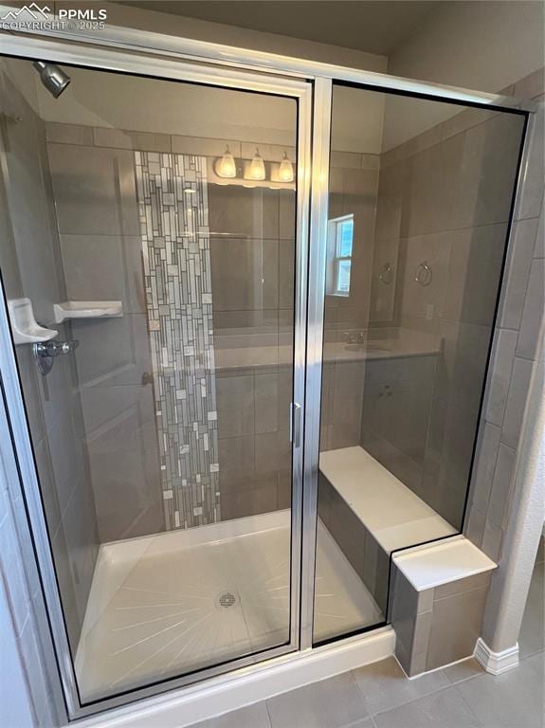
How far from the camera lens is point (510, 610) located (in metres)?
1.31

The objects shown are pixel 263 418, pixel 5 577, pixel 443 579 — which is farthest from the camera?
pixel 263 418

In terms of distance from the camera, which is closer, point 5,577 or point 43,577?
point 5,577

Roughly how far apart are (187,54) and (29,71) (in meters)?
0.57

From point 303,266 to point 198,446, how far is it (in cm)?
123

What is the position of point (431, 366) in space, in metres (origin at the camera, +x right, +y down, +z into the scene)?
(0.77, 0.01, 1.71)

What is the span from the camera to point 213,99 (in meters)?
1.39

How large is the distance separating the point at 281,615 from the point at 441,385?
3.95 feet

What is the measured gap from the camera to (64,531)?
4.20 feet

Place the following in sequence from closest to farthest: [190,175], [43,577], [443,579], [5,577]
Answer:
[5,577] < [43,577] < [443,579] < [190,175]

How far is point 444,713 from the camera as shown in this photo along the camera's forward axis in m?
1.22

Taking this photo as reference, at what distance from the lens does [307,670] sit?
1.31 m

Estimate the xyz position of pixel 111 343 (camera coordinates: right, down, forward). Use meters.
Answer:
(-0.75, -0.09, 1.65)

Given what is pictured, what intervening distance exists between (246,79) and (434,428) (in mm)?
1556

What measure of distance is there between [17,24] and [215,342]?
1.25 meters

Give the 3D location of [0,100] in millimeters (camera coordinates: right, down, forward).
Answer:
(-794, -771, 1033)

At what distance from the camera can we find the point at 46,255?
1.36 meters

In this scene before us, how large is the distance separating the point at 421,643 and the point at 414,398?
1012mm

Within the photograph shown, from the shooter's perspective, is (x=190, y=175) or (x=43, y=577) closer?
(x=43, y=577)

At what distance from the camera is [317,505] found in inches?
49.8

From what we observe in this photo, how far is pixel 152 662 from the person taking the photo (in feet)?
4.35

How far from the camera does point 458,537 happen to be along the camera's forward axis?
58.5 inches

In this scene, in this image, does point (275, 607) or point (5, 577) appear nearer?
point (5, 577)
